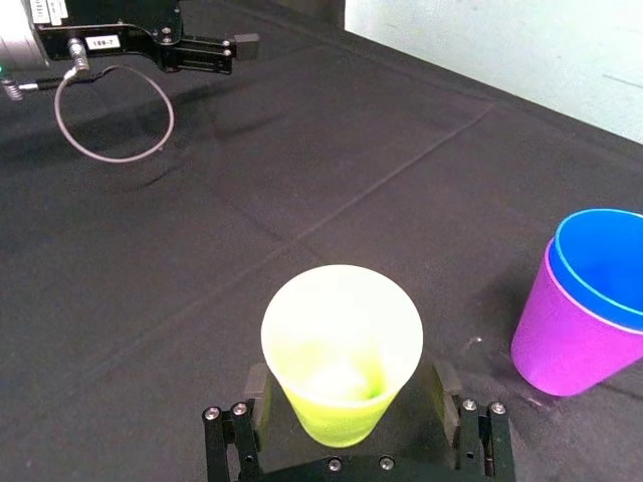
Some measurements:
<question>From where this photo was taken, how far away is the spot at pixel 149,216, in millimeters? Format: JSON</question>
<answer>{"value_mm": 321}</answer>
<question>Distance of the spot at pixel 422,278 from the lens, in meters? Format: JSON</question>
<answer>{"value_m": 0.278}</answer>
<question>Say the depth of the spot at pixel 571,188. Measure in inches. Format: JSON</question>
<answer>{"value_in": 13.6}</answer>
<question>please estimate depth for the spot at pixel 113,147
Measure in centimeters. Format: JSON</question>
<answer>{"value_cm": 38.8}</answer>
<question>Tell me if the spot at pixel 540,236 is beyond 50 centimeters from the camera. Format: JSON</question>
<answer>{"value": false}</answer>
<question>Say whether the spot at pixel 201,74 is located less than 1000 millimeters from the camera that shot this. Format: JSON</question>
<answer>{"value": true}</answer>
